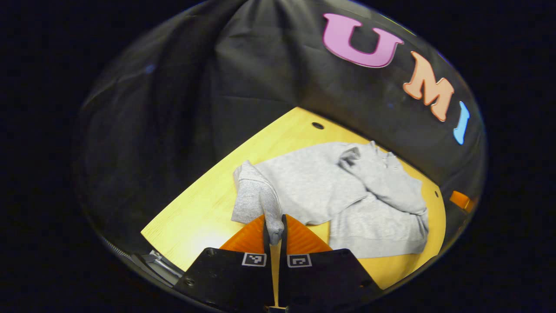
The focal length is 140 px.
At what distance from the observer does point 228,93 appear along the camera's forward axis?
513mm

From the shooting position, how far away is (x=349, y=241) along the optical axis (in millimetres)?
182

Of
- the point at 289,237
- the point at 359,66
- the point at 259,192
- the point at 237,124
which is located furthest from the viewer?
the point at 237,124

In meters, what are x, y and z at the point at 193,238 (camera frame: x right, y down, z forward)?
(-0.127, 0.134, 0.147)

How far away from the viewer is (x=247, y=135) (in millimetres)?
685

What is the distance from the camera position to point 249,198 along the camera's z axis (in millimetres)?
166

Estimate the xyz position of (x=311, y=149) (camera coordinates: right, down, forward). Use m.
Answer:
(0.087, -0.031, 0.353)

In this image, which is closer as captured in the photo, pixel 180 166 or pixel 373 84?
pixel 373 84

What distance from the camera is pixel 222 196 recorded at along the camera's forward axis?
218 mm

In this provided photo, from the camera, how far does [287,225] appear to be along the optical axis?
0.114 m

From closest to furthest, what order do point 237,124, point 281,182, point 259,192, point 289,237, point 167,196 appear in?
point 289,237 → point 259,192 → point 281,182 → point 167,196 → point 237,124

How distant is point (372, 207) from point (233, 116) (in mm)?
654

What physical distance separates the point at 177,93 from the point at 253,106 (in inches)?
13.44

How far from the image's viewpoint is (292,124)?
1.549 ft

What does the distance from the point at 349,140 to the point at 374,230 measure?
37.9 centimetres

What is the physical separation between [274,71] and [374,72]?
0.409 m

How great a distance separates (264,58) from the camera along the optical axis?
0.421m

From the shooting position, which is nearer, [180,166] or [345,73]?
[345,73]

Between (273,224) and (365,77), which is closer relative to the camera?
(273,224)

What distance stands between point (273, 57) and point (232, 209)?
608 millimetres

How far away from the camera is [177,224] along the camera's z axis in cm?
15.5

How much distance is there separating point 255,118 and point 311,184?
479 mm

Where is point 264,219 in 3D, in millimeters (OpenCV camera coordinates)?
(-14, 67, 126)
